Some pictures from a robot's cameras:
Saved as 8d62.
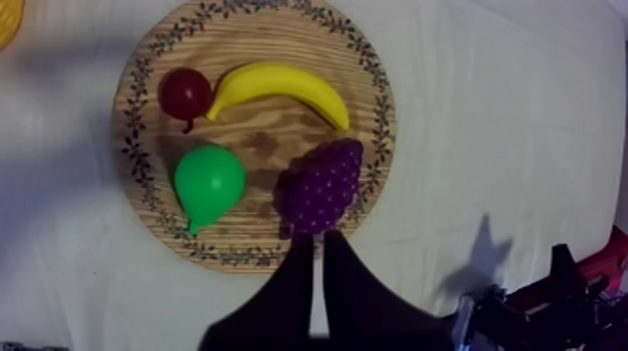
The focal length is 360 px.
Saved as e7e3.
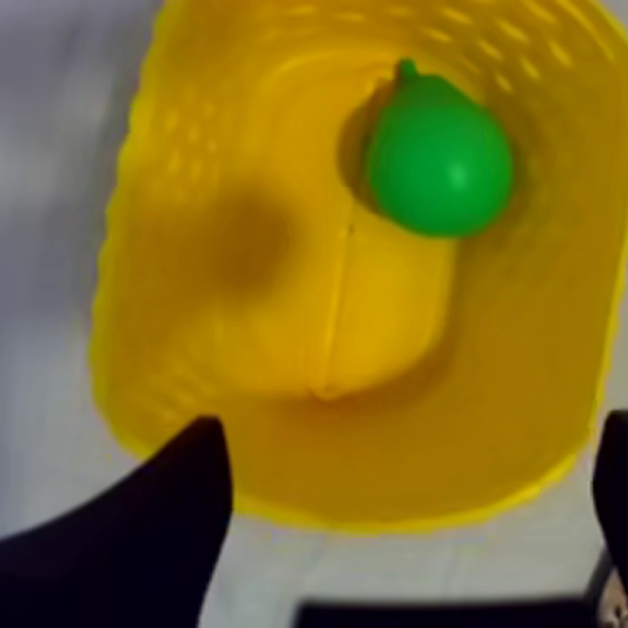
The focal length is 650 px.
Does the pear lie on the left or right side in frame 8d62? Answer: left
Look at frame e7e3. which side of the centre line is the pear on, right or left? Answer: right
